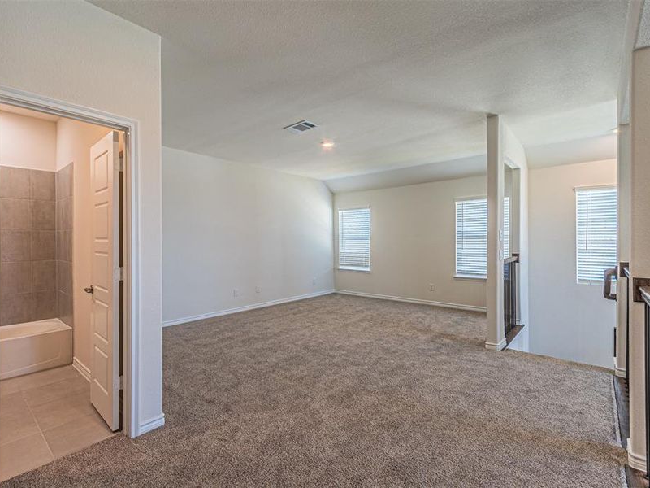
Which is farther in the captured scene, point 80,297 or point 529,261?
point 529,261

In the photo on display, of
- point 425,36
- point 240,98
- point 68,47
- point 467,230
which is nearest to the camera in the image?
point 68,47

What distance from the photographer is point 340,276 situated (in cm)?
785

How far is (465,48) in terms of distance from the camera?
2391mm

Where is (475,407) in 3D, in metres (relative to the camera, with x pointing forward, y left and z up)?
(2.54, -1.14, -1.23)

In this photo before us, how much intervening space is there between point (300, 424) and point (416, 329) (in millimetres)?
2771

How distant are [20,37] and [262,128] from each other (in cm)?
255

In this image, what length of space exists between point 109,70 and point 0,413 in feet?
8.72

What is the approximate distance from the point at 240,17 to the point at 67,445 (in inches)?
114

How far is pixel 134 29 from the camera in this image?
84.4 inches

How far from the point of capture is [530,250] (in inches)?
219

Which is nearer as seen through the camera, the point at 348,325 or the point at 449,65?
the point at 449,65

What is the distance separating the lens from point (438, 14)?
2.02 meters

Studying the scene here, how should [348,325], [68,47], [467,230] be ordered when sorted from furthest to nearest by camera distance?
[467,230] → [348,325] → [68,47]

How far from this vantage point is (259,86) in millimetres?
2999

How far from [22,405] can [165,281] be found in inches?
92.4

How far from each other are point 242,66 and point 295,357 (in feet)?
9.24

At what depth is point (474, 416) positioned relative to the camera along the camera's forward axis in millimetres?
2402

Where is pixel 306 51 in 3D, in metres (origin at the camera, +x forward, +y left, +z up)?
(2.43, 0.13, 1.39)

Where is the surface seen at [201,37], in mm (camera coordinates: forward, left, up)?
(2262, 826, 1377)

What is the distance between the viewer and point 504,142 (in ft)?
12.8

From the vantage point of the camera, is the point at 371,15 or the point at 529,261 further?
the point at 529,261

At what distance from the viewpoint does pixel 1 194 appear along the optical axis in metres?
3.64
